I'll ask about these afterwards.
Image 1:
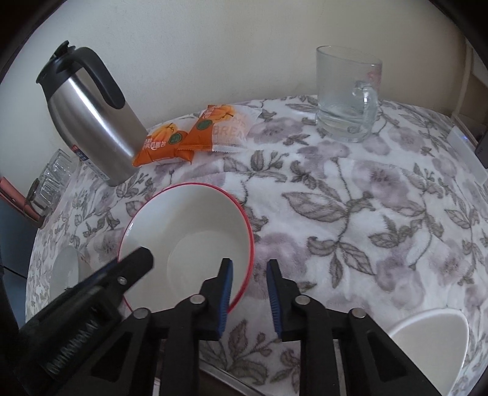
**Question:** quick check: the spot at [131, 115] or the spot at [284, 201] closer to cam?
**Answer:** The spot at [284, 201]

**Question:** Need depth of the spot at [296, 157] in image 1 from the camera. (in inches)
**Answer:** 8.0 inches

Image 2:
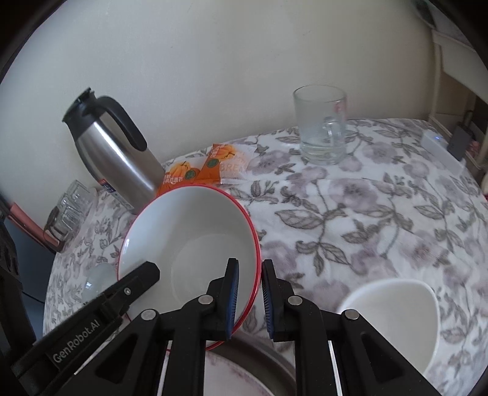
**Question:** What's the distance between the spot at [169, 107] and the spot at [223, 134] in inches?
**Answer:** 5.8 inches

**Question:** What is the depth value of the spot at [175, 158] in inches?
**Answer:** 17.0 inches

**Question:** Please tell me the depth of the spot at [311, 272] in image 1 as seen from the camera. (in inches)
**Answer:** 5.8 inches

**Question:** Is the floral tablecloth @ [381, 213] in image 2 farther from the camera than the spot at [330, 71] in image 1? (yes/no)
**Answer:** Yes

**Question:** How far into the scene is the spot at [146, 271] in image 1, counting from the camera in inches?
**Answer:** 4.5 inches

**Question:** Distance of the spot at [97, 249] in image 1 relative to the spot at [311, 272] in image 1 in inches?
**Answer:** 11.3 inches

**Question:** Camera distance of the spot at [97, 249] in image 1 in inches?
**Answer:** 8.4 inches

